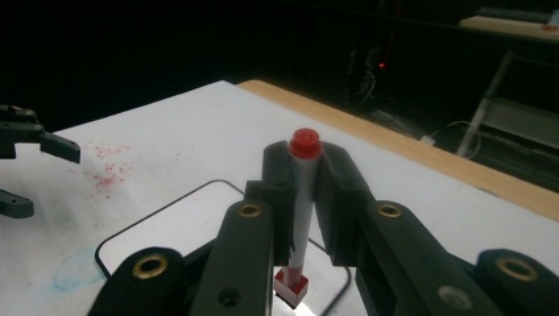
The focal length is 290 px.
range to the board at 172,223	309 mm
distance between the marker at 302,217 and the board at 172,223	243 mm
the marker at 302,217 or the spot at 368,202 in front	the spot at 368,202
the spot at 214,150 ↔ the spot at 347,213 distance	371 mm
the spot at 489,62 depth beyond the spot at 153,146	925 mm
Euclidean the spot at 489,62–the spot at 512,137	401 mm
